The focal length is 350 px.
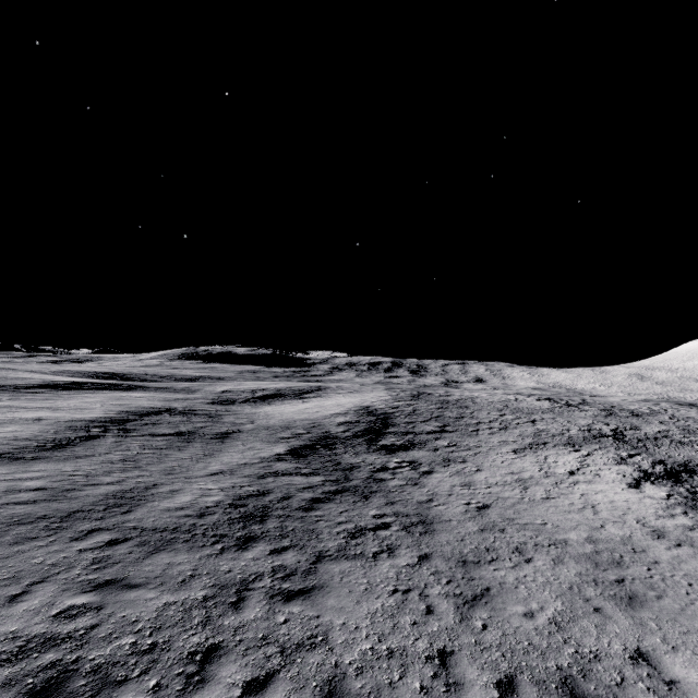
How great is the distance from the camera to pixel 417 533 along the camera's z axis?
11.5 meters

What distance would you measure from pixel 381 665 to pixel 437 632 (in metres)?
1.59

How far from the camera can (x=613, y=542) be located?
11859mm

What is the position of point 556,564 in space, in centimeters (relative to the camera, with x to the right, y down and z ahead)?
(606, 628, 1018)

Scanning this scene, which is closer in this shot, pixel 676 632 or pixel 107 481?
pixel 676 632

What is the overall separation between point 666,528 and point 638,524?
0.88 meters

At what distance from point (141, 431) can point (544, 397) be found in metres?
55.4

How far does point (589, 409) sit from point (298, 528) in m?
43.0

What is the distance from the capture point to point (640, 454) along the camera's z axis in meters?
24.0

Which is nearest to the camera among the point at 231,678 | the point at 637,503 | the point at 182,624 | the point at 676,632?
the point at 231,678

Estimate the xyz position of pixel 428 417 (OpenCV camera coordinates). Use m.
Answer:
(7.41, 6.39, 32.72)

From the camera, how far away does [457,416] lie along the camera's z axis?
1332 inches

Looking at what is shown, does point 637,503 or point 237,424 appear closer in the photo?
point 637,503

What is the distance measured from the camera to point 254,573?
27.3 ft

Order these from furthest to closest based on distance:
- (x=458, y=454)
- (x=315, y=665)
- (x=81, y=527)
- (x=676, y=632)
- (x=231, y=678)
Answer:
(x=458, y=454) > (x=81, y=527) > (x=676, y=632) > (x=315, y=665) > (x=231, y=678)

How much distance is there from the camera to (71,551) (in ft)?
27.6

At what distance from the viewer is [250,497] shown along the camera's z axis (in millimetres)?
13141

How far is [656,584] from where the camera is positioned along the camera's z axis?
950cm

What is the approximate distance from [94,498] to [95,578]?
498cm

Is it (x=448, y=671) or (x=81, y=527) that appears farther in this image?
(x=81, y=527)

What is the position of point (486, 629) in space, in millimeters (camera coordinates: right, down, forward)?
(2860, 5821, 7234)

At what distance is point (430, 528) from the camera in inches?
474

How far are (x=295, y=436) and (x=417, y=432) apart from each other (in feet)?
31.3
